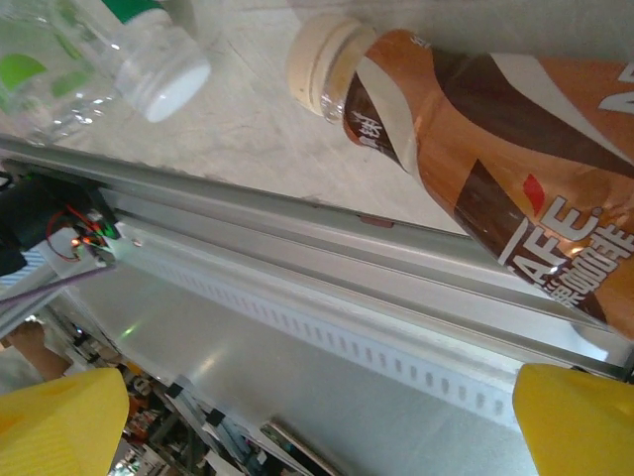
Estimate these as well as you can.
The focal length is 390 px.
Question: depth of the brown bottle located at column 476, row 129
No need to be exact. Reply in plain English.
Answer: Looks like 93 millimetres.

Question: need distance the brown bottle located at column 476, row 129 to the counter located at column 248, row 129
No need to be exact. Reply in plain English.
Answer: Looks like 135 millimetres.

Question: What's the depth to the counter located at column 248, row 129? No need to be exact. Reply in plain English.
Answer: Roughly 202 millimetres from the viewpoint.

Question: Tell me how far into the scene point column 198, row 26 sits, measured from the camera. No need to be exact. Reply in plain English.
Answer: It's about 177 millimetres away.

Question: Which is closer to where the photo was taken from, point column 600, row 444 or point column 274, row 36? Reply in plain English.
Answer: Point column 600, row 444 is closer.

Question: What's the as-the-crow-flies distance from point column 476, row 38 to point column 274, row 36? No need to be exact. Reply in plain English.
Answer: Approximately 80 millimetres.

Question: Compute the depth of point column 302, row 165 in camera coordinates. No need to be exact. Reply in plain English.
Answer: I'd say 197 millimetres.

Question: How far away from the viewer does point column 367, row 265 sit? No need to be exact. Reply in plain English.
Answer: Somewhere near 217 millimetres.

